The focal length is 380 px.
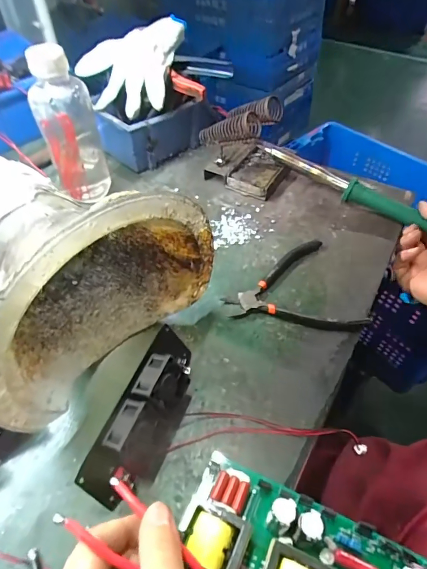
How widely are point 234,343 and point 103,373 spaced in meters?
0.13

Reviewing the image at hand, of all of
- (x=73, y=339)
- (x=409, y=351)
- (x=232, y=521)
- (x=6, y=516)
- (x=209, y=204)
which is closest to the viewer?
(x=232, y=521)

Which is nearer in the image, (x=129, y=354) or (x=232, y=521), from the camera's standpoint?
(x=232, y=521)

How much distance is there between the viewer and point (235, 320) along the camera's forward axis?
40.1 cm

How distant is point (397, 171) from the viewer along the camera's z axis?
3.248 feet

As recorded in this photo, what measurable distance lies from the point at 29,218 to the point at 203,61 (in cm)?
36.7

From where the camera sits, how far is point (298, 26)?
1.41 meters

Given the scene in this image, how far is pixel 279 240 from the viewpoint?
0.49 metres

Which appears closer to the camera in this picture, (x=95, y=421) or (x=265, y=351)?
(x=95, y=421)

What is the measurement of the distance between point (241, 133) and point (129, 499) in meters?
0.43

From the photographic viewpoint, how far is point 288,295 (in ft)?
1.40

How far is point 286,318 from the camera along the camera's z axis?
0.40 meters

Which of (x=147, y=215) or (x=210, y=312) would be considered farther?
(x=210, y=312)

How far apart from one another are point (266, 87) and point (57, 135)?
1.25 m

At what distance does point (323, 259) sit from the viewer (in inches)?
18.18

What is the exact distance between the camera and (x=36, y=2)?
712mm

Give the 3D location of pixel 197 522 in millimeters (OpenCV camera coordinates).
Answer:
(-11, 164, 261)

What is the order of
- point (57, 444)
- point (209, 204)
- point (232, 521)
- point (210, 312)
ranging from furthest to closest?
point (209, 204)
point (210, 312)
point (57, 444)
point (232, 521)

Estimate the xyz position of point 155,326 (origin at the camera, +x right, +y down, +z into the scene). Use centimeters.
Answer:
(-6.1, 4.4, 40.0)

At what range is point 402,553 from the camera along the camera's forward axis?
266mm

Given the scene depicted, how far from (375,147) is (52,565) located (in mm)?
1050

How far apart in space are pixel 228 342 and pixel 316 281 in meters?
0.13

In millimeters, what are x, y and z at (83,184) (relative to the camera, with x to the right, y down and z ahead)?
(-178, -137, 520)
